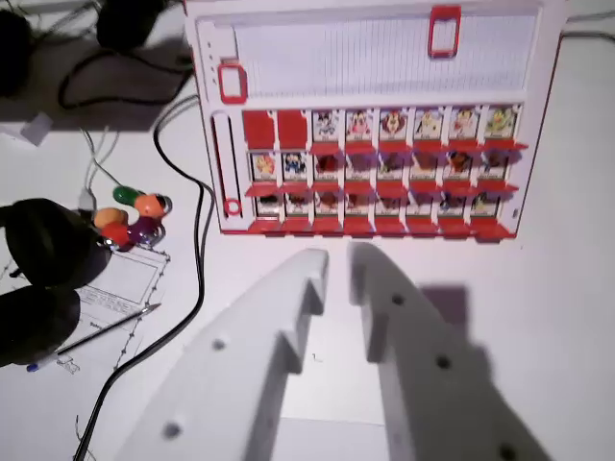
Going straight from the red-and-white game board at (371, 126) to the point at (95, 72) covers 0.419 metres.
Going straight from the point at (108, 446) to the point at (553, 433) covers 0.397 metres.
The distance from the camera to the red-and-white game board at (371, 126) comes out to 0.308 metres.
From the look of it, the point at (553, 433) is 0.282 metres from the camera.
The point at (408, 182) lies at a distance from the point at (427, 147) of about 0.038 metres.
The point at (427, 147) lies at roughly 0.306 metres from the camera.
A straight line from the point at (9, 176) to the point at (235, 159) would be 0.327 metres long.
From the look of it, the point at (9, 176) is 0.425 metres from the camera.
